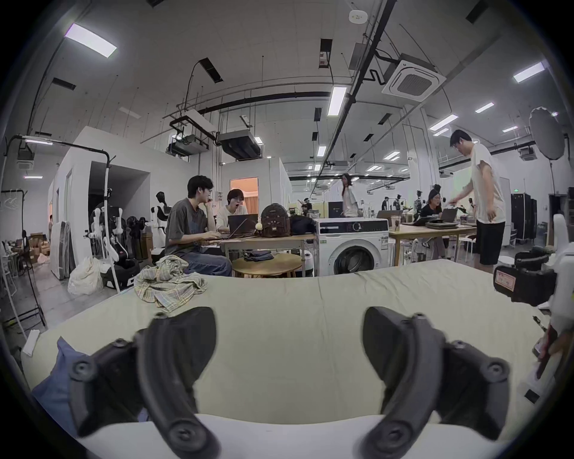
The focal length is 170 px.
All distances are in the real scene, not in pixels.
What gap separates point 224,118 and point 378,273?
23.100ft

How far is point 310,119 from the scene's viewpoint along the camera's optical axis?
6.44 metres

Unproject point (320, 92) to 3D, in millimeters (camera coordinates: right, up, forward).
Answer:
(749, 3079, 2953)

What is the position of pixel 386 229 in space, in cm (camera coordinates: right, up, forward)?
(79.4, 0.6, 122.6)

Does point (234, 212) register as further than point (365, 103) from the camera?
No

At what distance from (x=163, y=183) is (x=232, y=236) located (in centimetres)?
441.4

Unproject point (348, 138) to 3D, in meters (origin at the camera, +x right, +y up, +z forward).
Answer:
(3.094, 4.664, 7.490)

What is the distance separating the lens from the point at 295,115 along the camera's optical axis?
602.0cm

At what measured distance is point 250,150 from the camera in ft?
17.41

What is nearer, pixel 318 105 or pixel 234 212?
pixel 234 212

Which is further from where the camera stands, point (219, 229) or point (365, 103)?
point (365, 103)

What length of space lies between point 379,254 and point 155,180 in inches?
211.18

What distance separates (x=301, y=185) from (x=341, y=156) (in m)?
2.71

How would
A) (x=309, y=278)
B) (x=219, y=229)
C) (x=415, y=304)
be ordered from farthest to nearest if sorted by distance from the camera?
(x=219, y=229) > (x=309, y=278) > (x=415, y=304)

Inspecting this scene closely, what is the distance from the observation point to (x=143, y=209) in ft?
11.73

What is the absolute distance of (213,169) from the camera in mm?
5603

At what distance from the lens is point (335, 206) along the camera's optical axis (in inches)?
295.52

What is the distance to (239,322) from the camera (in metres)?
0.48

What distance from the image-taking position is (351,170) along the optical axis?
788.7cm

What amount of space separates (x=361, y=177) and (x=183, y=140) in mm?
7600

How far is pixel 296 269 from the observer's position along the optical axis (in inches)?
60.68

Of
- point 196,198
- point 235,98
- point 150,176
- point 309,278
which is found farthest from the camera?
point 235,98

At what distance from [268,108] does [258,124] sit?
1.17m
